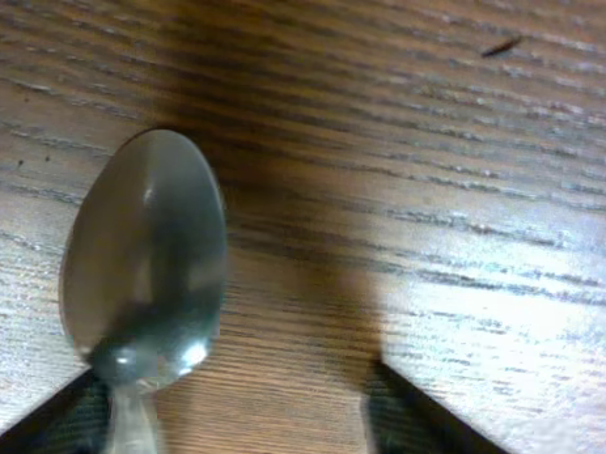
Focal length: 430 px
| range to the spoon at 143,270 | 7.2 centimetres |
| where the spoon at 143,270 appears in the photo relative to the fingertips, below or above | above |
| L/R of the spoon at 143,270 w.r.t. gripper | left |
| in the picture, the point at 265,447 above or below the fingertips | below |
